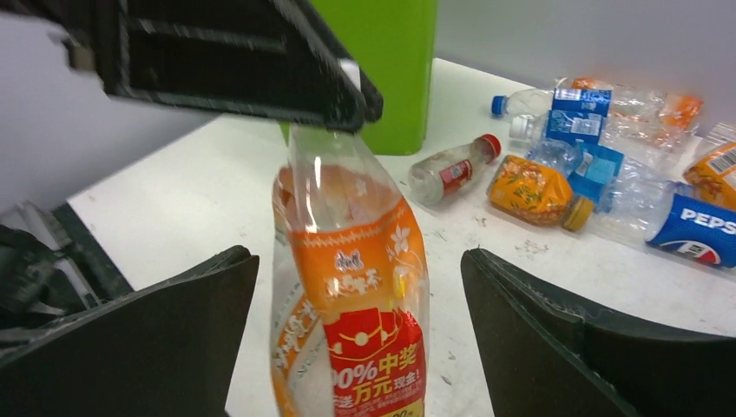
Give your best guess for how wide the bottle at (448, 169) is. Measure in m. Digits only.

0.056

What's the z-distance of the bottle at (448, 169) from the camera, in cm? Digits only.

47.2

